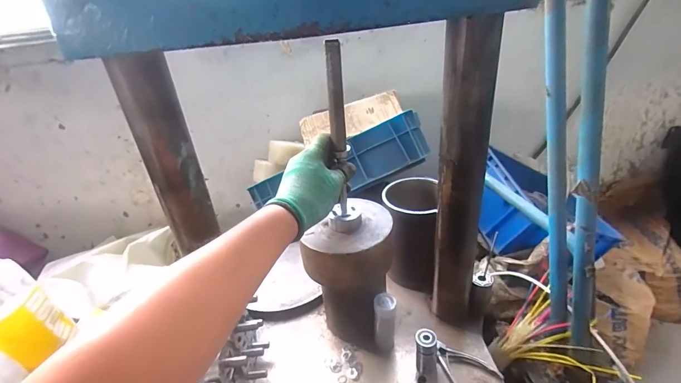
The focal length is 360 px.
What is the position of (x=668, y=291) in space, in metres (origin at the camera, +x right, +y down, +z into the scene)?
(0.974, 0.297, 1.055)

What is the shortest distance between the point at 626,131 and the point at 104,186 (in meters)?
1.66

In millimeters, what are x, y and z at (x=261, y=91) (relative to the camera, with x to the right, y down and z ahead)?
(-224, -286, 1011)

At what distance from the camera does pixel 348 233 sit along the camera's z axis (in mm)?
533

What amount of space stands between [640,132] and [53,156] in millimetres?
1828

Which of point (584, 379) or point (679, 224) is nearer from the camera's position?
point (584, 379)

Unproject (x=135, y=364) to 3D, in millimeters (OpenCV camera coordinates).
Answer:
(-142, 120, 246)

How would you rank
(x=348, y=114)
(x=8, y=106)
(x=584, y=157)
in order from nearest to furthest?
(x=584, y=157)
(x=348, y=114)
(x=8, y=106)

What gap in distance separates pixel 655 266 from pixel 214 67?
139.3 centimetres

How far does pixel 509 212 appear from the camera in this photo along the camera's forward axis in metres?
0.82

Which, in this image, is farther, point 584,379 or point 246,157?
point 246,157

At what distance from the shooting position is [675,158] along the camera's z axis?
3.988 ft

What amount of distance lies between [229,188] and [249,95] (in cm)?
29.7

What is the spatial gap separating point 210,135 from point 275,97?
0.22 m

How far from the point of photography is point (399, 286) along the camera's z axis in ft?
2.29

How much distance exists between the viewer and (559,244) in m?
0.58

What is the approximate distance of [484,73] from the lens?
424 millimetres

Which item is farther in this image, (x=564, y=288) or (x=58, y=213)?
(x=58, y=213)

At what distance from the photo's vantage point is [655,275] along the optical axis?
105.8cm

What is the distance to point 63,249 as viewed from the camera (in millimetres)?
1161

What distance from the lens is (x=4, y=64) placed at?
0.88m

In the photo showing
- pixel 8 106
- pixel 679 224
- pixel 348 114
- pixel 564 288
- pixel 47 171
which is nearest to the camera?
pixel 564 288

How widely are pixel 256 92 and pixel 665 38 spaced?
3.932 ft
